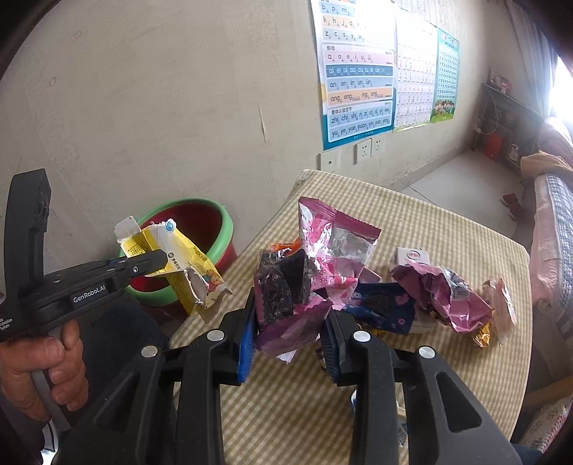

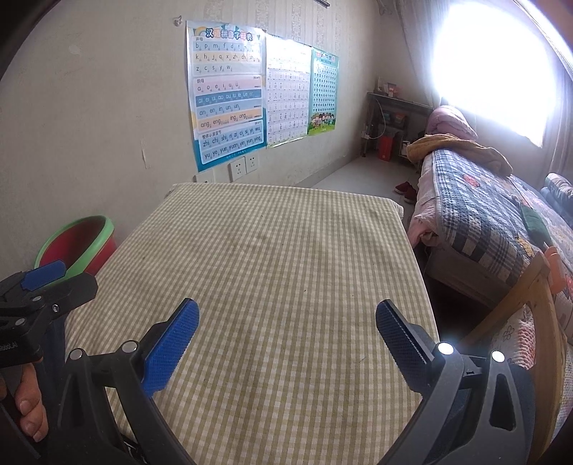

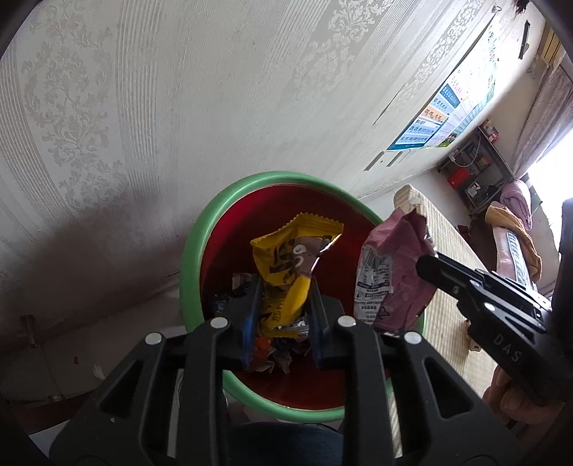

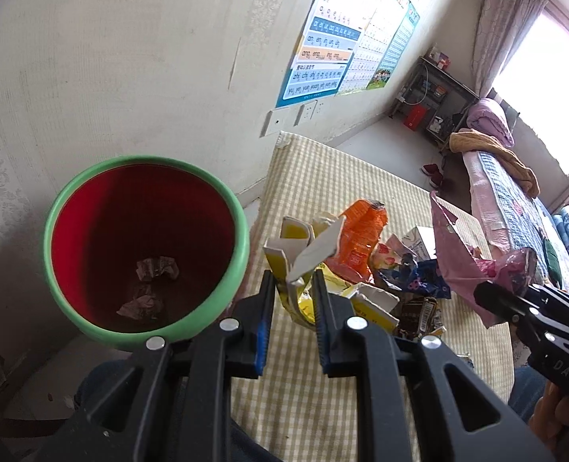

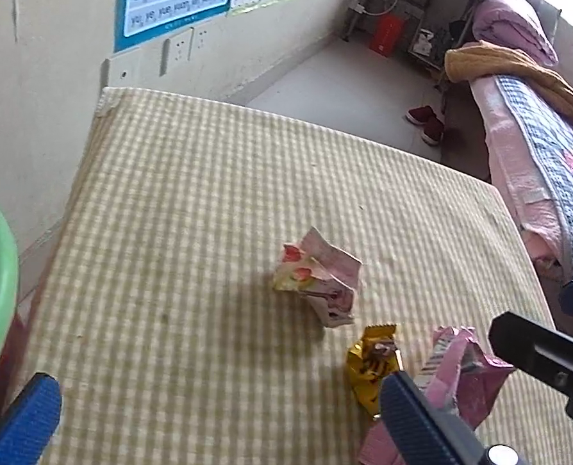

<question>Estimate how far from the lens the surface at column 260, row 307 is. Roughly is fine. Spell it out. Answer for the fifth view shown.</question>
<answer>eleven inches</answer>
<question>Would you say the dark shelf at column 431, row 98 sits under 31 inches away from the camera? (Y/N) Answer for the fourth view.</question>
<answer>N</answer>
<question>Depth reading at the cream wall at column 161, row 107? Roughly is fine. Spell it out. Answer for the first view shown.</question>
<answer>fourteen inches</answer>
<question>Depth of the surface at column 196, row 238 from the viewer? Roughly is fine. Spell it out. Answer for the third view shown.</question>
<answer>six inches</answer>
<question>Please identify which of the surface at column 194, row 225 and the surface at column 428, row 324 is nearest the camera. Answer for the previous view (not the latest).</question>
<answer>the surface at column 428, row 324</answer>
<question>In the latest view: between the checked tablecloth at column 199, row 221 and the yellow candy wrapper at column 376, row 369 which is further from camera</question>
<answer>the checked tablecloth</answer>
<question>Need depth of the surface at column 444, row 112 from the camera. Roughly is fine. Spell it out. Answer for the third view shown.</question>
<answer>twenty-two inches</answer>
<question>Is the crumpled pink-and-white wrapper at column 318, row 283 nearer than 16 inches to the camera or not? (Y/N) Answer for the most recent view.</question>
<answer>Y</answer>
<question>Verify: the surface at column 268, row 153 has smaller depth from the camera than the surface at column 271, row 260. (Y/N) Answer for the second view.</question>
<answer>N</answer>
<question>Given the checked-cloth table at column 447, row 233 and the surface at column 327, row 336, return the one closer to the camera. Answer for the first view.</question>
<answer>the surface at column 327, row 336</answer>
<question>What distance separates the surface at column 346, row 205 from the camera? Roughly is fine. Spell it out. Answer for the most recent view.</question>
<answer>fifteen inches</answer>
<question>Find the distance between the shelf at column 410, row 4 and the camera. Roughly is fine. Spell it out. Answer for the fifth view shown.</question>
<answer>eighty-three inches</answer>
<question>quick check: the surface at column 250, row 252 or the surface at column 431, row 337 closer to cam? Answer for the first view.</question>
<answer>the surface at column 431, row 337</answer>
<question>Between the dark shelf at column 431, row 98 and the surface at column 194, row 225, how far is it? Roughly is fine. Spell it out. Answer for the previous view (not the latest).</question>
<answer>one hundred one inches</answer>
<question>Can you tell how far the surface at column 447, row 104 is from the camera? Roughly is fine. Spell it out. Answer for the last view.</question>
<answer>seventy-three inches</answer>
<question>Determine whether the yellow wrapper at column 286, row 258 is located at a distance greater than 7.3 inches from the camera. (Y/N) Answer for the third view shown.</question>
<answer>N</answer>
